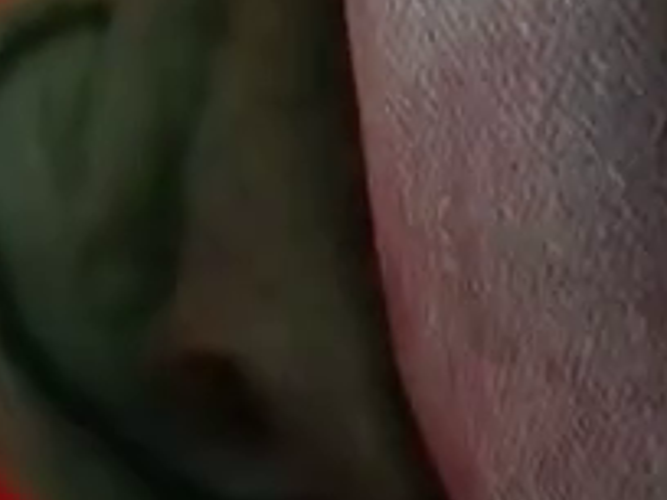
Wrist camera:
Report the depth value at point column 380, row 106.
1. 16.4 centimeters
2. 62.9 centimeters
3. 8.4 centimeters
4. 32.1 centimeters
3
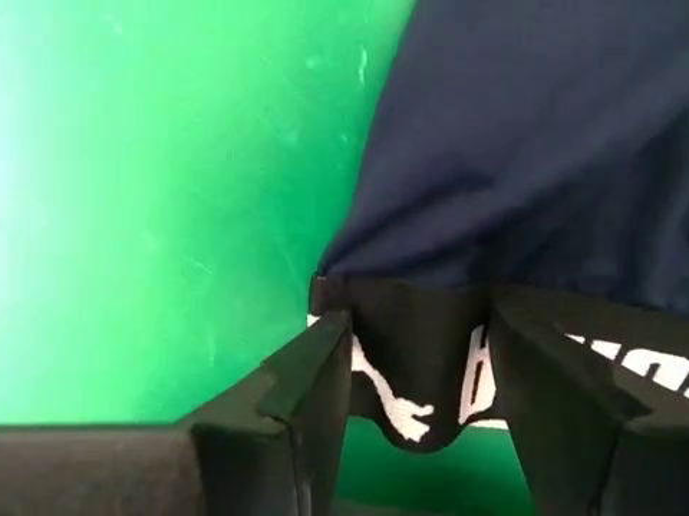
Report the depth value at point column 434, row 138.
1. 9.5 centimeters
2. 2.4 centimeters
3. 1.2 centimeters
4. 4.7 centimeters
1
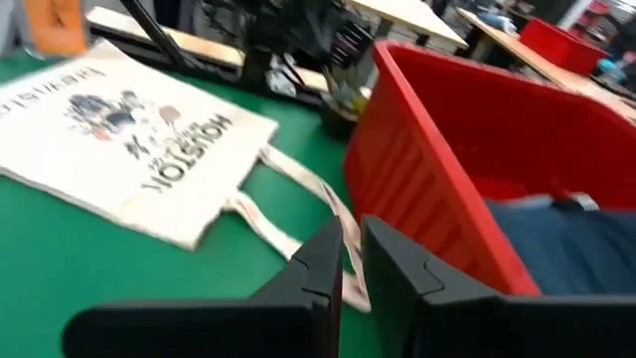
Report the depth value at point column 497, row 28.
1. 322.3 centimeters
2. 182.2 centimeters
1
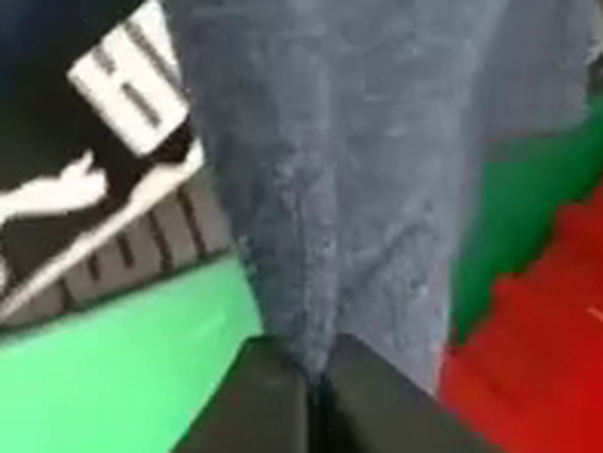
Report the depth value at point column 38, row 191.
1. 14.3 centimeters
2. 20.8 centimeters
2
